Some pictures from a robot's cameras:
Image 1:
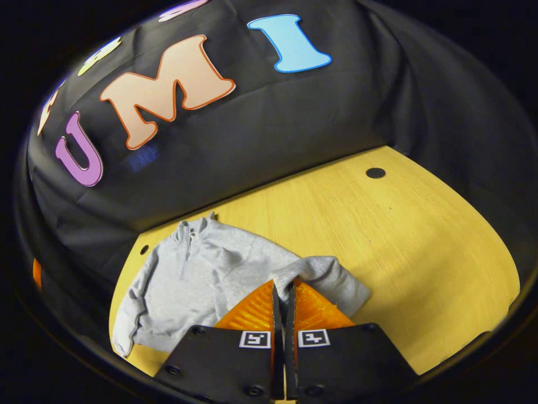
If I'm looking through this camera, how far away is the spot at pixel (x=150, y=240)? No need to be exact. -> roughly 653mm
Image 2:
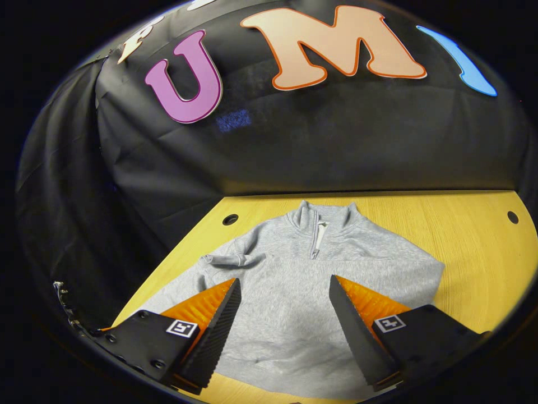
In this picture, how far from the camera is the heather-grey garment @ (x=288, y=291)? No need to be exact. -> roughly 278mm
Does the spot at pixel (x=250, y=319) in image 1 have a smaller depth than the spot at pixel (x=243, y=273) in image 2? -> yes
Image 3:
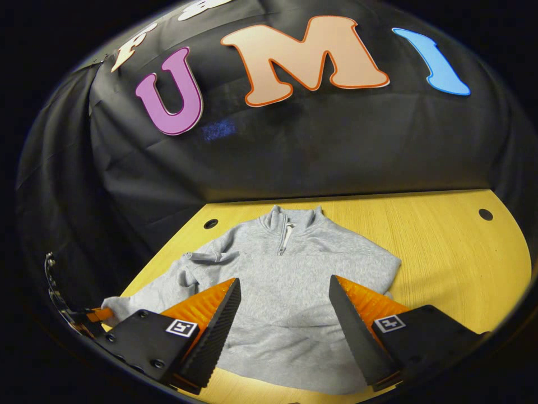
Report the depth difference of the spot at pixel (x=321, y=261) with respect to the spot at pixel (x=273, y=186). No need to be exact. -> roughly -264mm
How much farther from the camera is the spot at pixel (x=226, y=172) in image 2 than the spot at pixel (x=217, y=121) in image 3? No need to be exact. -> 115mm
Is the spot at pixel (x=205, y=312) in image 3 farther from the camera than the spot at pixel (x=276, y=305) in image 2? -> no
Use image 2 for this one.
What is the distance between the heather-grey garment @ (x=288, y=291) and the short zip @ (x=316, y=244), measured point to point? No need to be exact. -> roughly 143mm
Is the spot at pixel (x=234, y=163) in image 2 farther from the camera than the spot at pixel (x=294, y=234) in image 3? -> yes
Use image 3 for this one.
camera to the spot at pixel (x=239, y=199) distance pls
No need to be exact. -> roughly 689mm
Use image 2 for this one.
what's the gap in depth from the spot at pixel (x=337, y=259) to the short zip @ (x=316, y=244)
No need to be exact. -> roughly 72mm
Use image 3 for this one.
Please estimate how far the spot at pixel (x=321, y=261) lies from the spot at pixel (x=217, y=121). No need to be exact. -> roughly 501mm
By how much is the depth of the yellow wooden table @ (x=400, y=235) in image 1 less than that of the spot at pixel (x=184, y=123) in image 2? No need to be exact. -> 226mm
